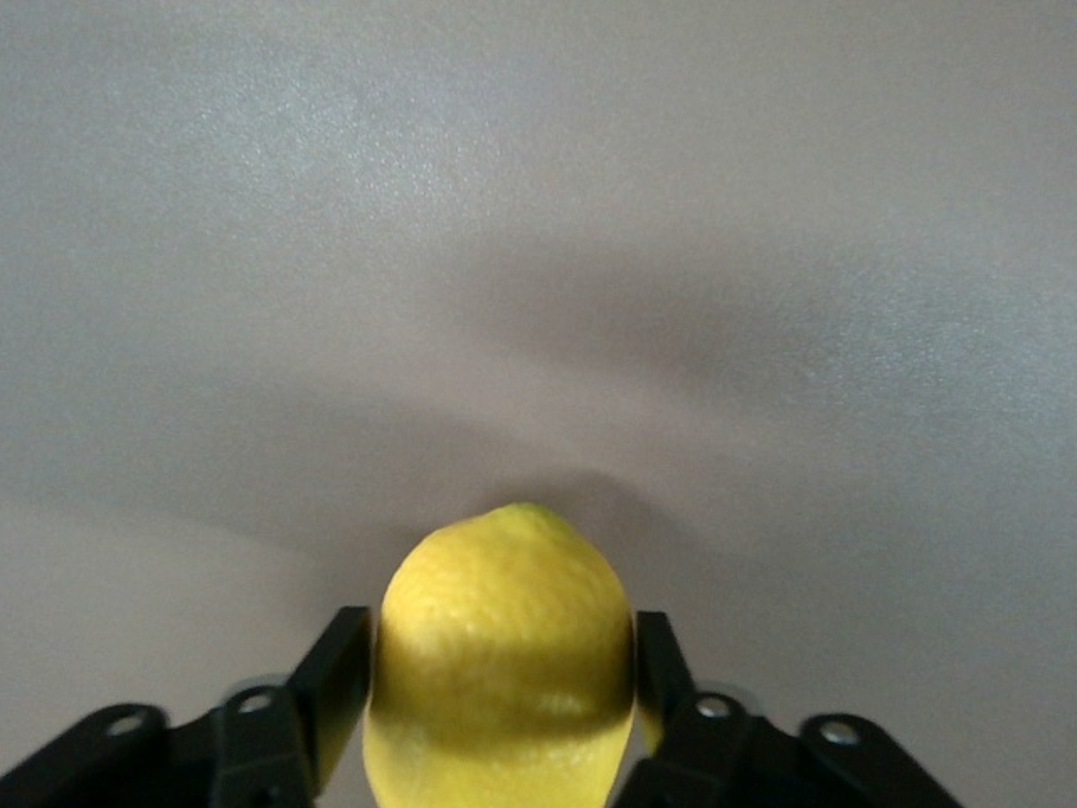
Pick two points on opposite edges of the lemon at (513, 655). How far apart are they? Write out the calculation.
Physical size ≈ 5.6 cm
Opposite edges: (376, 655), (631, 655)
Apparent size = 631 - 376 = 255 px
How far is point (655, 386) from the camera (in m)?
0.187
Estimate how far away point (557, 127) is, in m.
0.170
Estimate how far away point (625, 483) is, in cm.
19.4
